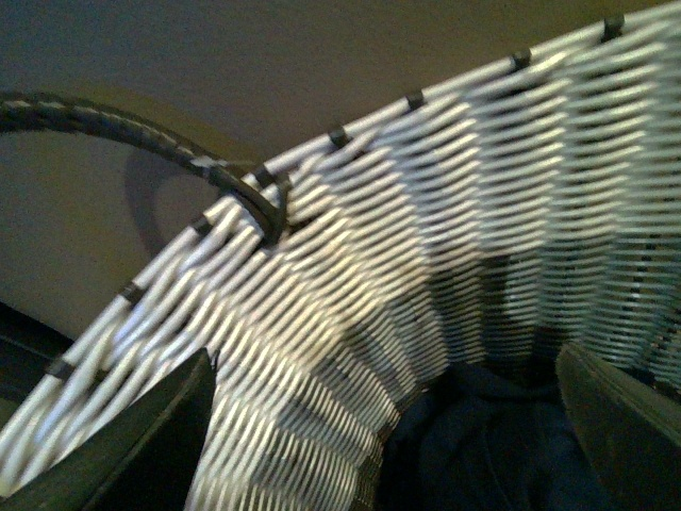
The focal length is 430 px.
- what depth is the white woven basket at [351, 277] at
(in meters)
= 0.229
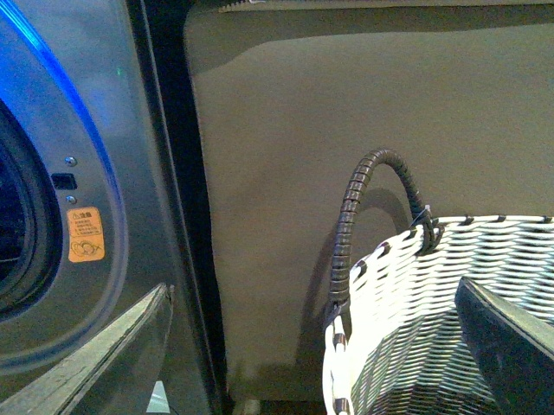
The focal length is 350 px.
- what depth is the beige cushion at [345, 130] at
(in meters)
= 0.287
